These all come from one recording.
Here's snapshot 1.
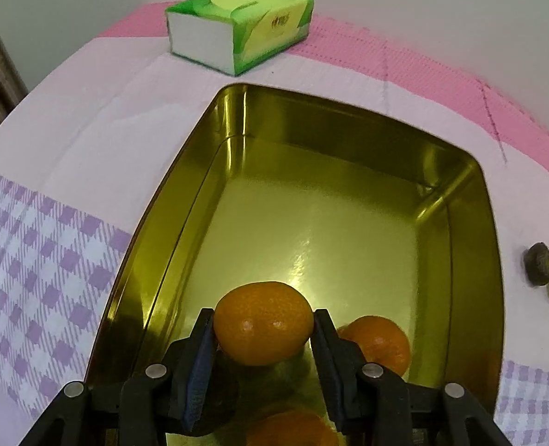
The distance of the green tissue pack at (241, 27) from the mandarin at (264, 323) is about 22.6 cm.
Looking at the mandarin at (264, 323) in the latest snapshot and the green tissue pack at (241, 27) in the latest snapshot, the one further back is the green tissue pack.
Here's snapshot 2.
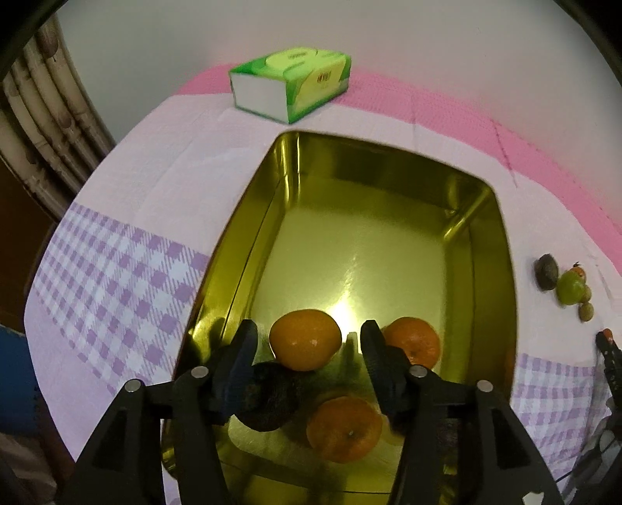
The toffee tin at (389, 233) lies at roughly 17.4 cm from the camera.
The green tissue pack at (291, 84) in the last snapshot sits 19.2 cm from the camera.
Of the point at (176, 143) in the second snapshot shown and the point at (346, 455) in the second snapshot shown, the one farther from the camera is the point at (176, 143) in the second snapshot shown.
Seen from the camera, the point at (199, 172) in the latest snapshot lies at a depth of 20.4 cm.
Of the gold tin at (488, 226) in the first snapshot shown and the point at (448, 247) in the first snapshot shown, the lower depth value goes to the gold tin at (488, 226) in the first snapshot shown.
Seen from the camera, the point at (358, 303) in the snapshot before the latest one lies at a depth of 14.8 cm.
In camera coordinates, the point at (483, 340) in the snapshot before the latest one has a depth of 10.9 cm.
